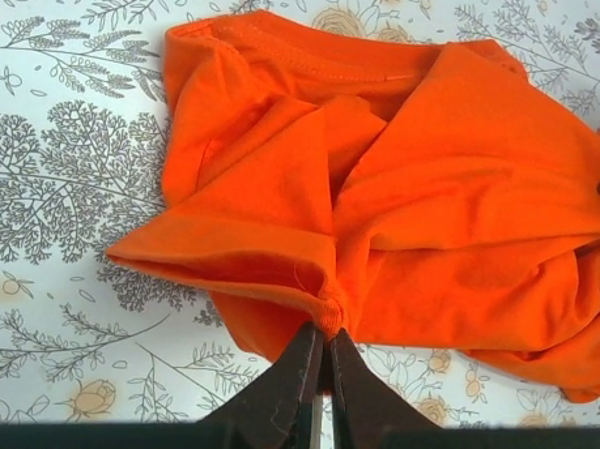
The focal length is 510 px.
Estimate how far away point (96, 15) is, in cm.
25.2
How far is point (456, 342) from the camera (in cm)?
33.6
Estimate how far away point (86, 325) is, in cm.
25.4
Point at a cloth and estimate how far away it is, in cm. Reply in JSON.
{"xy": [395, 193], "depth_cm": 29.6}
